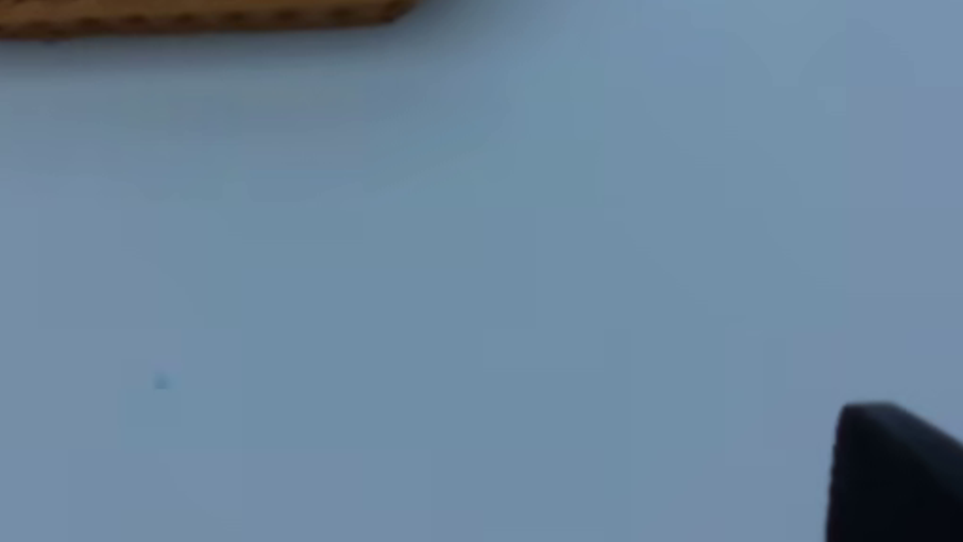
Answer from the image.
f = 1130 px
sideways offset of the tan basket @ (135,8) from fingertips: 10.1 centimetres to the left
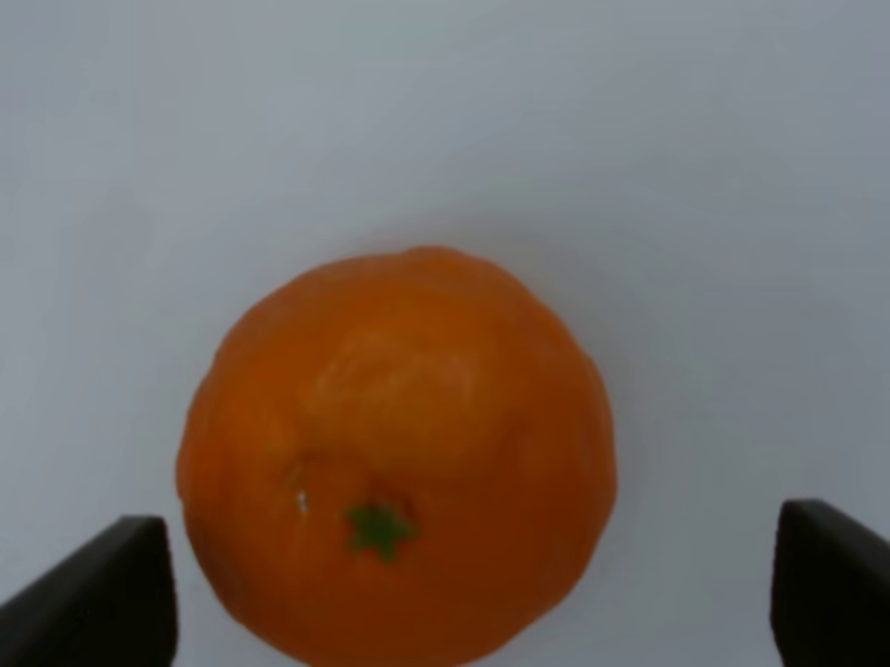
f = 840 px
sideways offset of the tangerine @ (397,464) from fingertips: 1.1 centimetres to the left
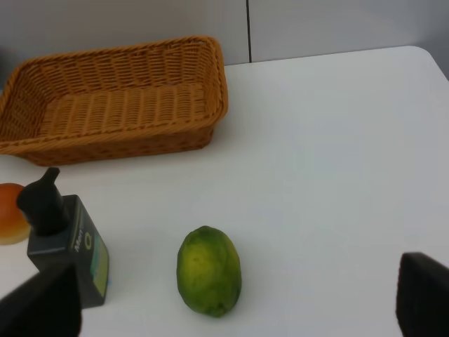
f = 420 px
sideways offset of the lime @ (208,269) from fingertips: 1.7 centimetres to the left
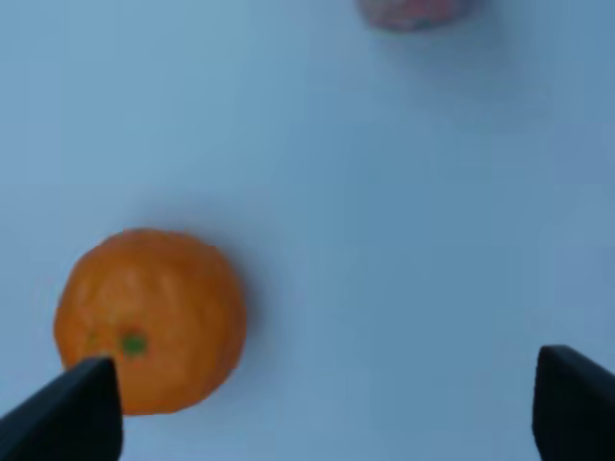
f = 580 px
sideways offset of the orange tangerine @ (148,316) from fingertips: 5.7 centimetres to the left
